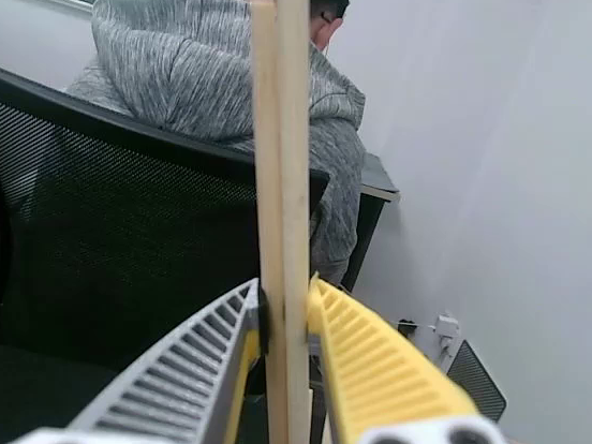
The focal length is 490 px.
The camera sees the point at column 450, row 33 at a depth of 64.4 in.
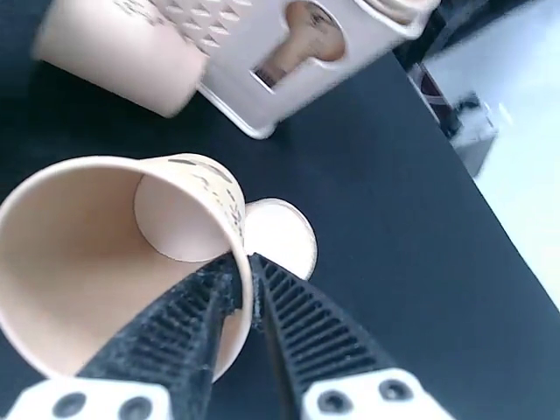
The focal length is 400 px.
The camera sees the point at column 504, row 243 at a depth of 20.8 in.
